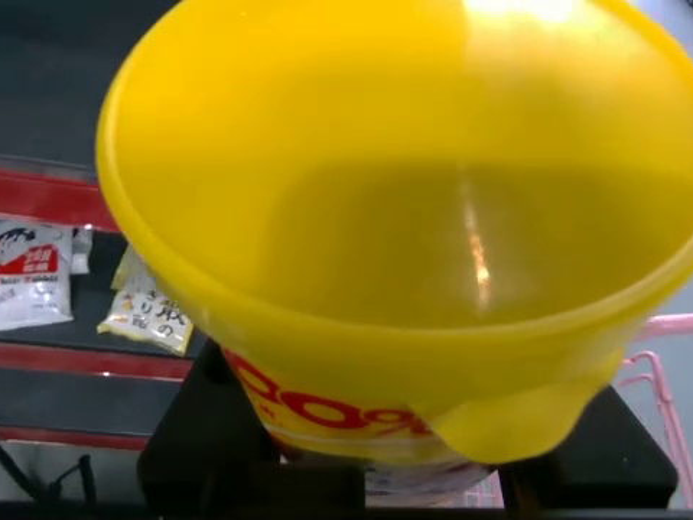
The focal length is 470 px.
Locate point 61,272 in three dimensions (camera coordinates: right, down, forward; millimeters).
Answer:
(-417, 19, 680)

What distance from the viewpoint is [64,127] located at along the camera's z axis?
0.348 m

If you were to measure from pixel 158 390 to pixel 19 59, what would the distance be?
79.0cm

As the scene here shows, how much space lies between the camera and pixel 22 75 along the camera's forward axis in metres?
0.369

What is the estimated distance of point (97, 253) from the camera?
2.415 feet

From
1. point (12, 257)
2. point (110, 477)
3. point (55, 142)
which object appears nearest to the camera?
point (55, 142)

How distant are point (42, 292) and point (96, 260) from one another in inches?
3.49

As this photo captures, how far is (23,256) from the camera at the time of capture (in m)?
0.673

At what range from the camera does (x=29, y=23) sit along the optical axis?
0.403 metres

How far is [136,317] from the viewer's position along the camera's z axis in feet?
2.229

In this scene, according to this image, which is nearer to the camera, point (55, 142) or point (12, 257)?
point (55, 142)

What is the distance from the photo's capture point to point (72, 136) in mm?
344

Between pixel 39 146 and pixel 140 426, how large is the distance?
81.1 centimetres

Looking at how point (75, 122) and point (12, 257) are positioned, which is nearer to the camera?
point (75, 122)

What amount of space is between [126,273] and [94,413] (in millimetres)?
448

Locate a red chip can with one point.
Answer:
[413, 218]

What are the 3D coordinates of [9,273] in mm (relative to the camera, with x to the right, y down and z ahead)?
(-482, 20, 664)

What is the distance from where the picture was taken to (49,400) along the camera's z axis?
0.976 m
